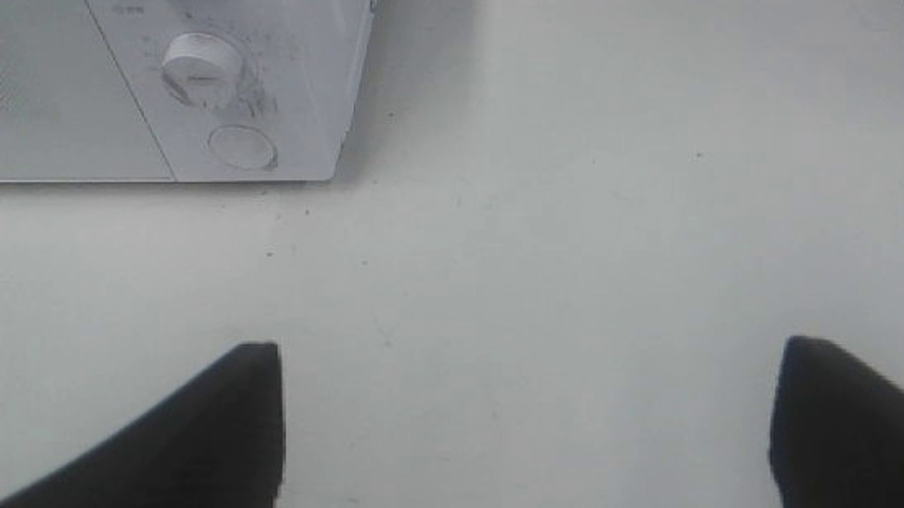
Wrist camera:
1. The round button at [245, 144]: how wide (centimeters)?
3.5 cm
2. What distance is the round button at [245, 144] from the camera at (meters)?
0.462 m
